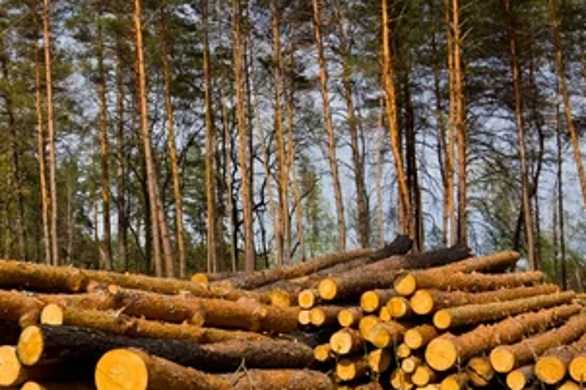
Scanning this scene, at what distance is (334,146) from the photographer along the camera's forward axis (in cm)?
2197

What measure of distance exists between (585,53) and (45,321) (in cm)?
2453

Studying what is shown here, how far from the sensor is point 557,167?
31.4 meters

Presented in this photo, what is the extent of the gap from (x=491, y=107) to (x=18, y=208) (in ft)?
55.6

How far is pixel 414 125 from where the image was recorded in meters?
25.7

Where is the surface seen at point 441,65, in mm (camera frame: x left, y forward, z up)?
(-4846, 24385, 4341)

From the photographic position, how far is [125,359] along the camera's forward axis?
439 centimetres

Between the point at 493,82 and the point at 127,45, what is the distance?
12.4m

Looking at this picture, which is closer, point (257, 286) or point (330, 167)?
point (257, 286)

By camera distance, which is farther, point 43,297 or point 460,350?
point 460,350

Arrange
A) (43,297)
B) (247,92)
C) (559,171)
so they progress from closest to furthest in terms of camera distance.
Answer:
1. (43,297)
2. (247,92)
3. (559,171)

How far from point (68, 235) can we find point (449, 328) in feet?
106

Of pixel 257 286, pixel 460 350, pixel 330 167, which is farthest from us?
pixel 330 167

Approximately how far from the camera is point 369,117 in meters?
25.5

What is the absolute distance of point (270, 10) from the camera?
76.6 feet

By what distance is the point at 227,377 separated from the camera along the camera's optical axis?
5700 mm

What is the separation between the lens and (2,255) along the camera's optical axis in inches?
871

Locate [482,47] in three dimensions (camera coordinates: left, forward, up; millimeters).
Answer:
(-6040, 23973, 4807)

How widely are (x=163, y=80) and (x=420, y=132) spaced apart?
31.4ft

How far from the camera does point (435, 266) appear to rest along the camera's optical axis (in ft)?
32.5

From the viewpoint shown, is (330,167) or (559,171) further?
(559,171)

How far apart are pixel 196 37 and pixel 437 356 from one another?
62.3 feet

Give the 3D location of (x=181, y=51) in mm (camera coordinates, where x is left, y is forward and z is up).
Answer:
(3967, 24762, 5106)
